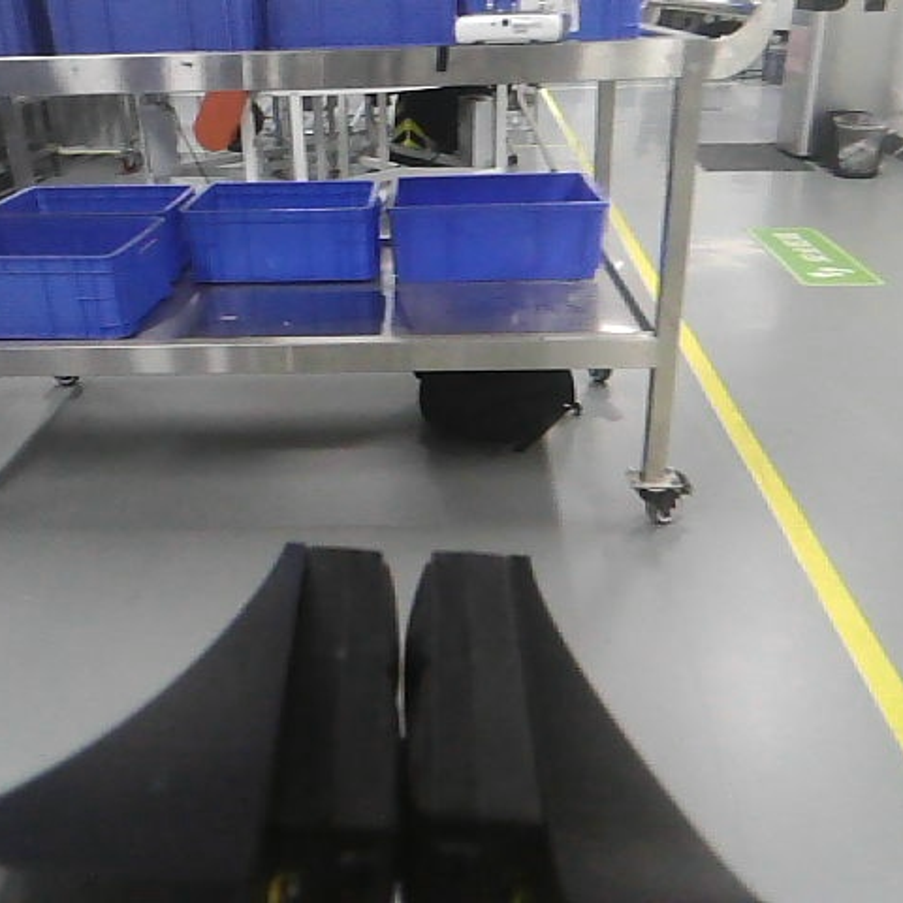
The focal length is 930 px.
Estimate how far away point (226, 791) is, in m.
0.069
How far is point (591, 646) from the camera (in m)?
1.564
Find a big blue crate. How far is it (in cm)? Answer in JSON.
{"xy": [516, 224], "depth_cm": 192.4}
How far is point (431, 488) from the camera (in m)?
2.006
